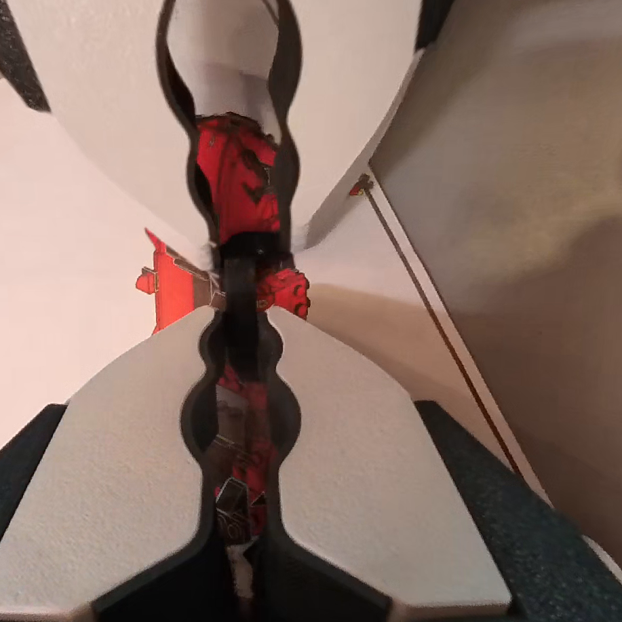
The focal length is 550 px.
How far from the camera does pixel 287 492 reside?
0.077 metres

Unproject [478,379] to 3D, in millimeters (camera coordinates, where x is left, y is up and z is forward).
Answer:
(-42, -19, 148)

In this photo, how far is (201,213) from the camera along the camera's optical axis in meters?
0.120

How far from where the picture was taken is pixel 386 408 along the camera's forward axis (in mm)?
95

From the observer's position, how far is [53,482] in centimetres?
7.5

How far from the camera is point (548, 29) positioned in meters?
0.172

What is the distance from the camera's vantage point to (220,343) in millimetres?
119

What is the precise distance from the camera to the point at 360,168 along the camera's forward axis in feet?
0.412

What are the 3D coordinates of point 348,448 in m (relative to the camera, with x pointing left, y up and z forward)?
(-0.005, -0.022, 0.086)

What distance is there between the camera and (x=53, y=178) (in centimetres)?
15.2

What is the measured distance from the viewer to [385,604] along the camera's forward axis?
0.063 meters
